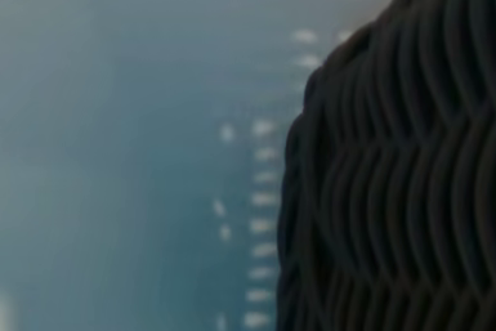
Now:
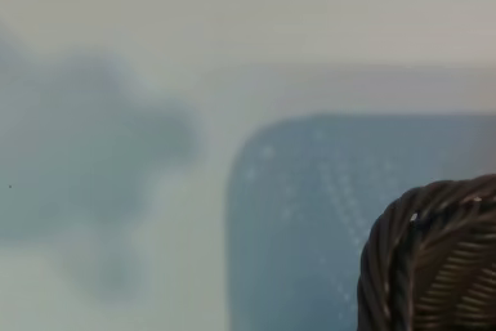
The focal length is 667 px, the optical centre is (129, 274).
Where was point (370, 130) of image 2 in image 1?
out of view
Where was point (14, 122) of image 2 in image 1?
out of view
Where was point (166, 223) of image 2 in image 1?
out of view
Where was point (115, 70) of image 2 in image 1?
out of view
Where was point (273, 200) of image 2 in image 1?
out of view
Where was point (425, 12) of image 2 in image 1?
out of view
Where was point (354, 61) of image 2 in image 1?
out of view
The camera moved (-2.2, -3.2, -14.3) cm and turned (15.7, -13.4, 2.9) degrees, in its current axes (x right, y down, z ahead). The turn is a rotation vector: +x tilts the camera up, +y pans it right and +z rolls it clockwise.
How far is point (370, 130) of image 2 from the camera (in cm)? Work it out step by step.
In image 1: out of view, so can't triangulate
Estimated depth: about 28.5 cm
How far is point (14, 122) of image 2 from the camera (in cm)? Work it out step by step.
In image 1: out of view, so can't triangulate
Estimated depth: about 27.2 cm
